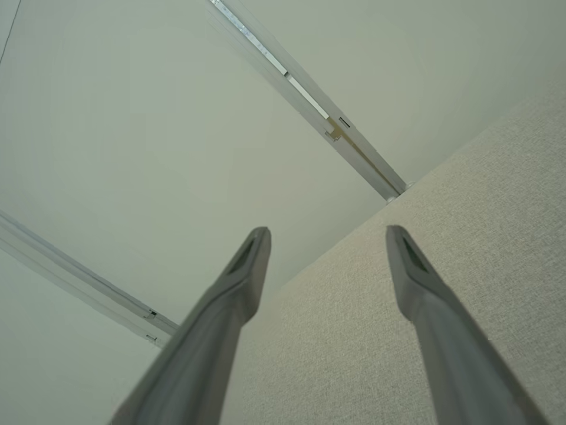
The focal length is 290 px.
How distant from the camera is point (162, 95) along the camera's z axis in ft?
2.605

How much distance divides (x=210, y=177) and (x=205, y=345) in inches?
33.19

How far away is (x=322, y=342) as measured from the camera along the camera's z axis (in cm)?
37.3

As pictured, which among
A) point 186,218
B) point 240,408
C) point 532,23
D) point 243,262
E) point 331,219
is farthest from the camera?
point 186,218

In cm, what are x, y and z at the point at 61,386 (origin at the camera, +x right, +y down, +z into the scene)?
(-61.0, 47.9, 85.1)

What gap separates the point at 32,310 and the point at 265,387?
2.907ft

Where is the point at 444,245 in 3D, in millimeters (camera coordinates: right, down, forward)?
(182, 37, 307)

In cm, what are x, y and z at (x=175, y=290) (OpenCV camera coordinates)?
(-39.3, 28.8, 113.2)

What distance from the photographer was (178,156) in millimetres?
868

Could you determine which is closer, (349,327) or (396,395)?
(396,395)

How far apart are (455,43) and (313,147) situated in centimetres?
39.7

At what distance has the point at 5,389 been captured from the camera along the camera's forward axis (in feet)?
2.553

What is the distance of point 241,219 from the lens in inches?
36.47

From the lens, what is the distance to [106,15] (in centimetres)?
73.1

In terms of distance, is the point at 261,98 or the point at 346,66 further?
the point at 261,98

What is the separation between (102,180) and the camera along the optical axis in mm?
960

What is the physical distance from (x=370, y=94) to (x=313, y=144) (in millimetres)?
186

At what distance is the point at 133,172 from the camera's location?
0.922m

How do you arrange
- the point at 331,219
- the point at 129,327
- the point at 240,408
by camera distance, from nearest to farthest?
1. the point at 240,408
2. the point at 331,219
3. the point at 129,327

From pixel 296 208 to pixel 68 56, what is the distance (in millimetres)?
718

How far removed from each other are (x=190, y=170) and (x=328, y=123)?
1.396ft

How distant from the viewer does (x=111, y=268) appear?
1.140 metres

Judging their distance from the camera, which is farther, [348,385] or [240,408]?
[240,408]
